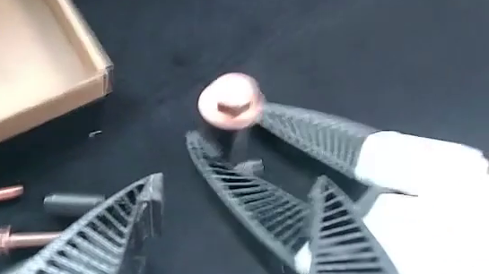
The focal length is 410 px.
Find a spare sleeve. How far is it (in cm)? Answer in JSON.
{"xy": [72, 203], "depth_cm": 27.8}
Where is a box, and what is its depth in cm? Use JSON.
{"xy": [14, 115], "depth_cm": 25.4}
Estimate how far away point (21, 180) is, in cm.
28.3
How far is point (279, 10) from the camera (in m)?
0.383
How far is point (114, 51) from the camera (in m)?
0.331
